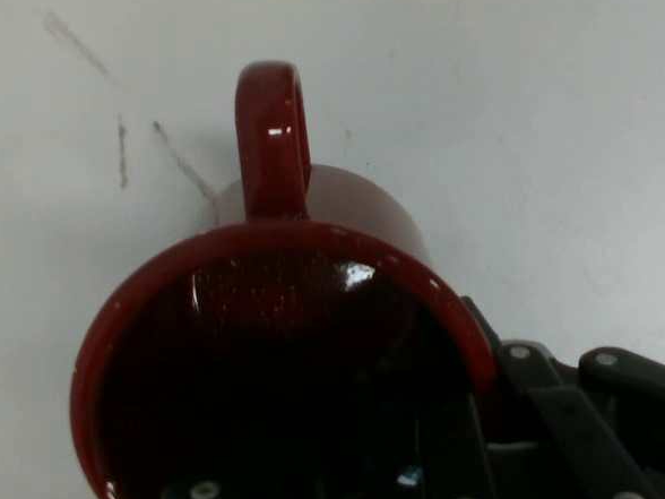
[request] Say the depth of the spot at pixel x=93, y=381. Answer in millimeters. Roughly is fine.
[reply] Around 144 mm
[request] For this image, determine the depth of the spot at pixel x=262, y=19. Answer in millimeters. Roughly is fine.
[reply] Around 281 mm
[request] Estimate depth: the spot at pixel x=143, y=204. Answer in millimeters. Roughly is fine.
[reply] Around 280 mm
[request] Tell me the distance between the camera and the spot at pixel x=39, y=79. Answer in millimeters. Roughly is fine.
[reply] Around 286 mm
